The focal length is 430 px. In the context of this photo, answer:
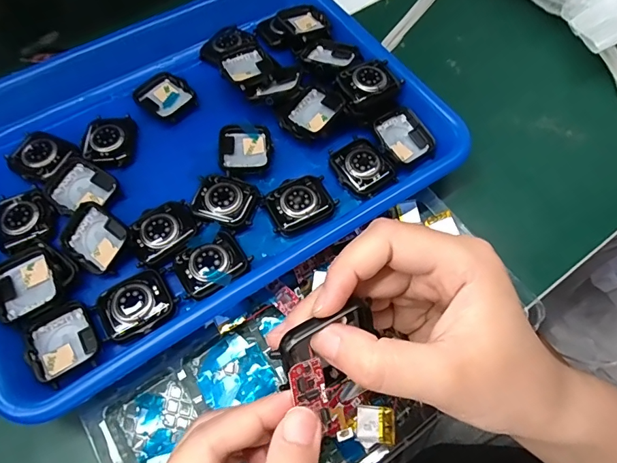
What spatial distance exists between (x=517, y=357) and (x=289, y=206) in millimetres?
165

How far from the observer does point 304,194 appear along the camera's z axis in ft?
0.95

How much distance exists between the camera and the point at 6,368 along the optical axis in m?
0.23

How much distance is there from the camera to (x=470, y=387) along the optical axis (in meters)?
0.16

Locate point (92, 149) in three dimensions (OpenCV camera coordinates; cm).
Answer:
(-15.5, -5.9, 30.6)

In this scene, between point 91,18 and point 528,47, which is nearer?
point 528,47

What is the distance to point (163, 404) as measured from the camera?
25.3 cm

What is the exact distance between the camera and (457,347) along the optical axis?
0.16 meters

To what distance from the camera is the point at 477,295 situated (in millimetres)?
169

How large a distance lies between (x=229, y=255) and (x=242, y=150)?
8.7 cm

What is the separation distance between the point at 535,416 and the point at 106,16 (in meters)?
2.39

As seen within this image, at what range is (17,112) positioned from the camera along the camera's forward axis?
12.94 inches

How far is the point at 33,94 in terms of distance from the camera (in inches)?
13.31

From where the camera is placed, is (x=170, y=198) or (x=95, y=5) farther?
(x=95, y=5)

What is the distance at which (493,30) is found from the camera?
43.7 cm

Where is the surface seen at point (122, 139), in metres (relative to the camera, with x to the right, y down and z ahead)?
(-0.137, -0.068, 0.314)

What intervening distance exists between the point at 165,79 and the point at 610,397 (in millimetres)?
356

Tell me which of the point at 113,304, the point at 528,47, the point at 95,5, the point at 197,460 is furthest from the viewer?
the point at 95,5

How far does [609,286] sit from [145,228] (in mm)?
694

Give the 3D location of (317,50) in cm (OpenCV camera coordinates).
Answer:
(0.8, -14.9, 35.0)

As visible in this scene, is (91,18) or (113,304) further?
(91,18)

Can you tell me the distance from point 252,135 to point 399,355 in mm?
214

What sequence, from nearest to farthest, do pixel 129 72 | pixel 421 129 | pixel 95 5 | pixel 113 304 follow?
pixel 113 304, pixel 421 129, pixel 129 72, pixel 95 5
